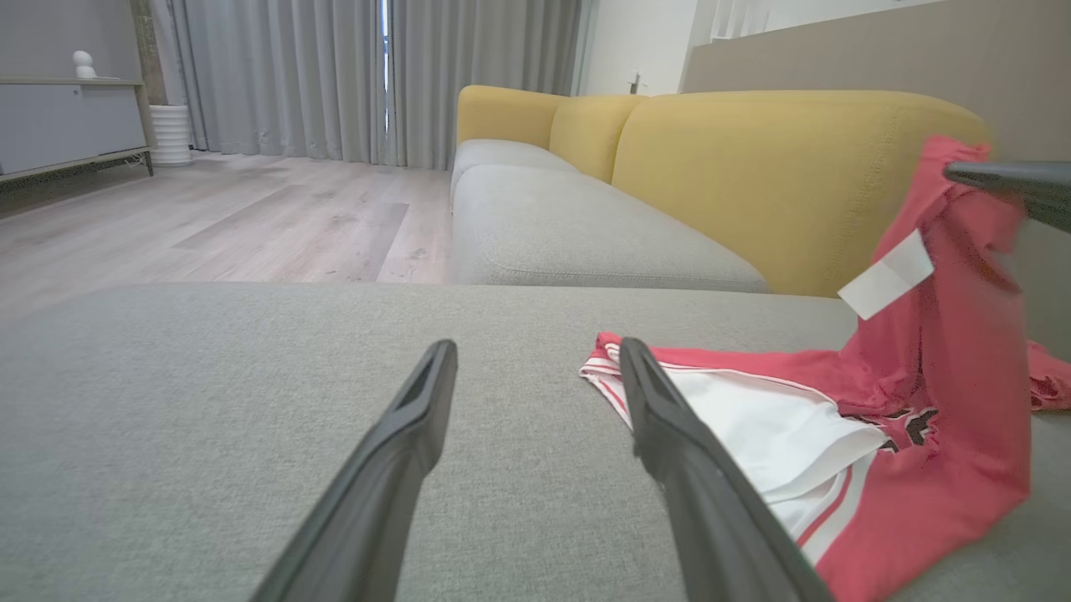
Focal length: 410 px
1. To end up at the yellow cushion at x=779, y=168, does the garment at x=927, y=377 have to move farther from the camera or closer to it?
farther
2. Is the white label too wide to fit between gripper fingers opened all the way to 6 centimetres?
No
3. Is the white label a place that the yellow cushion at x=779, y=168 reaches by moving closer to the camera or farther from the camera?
closer
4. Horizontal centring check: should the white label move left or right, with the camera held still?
left
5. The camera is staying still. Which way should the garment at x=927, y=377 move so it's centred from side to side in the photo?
left
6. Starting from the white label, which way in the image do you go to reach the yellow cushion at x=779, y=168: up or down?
up
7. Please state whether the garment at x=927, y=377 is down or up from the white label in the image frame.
down
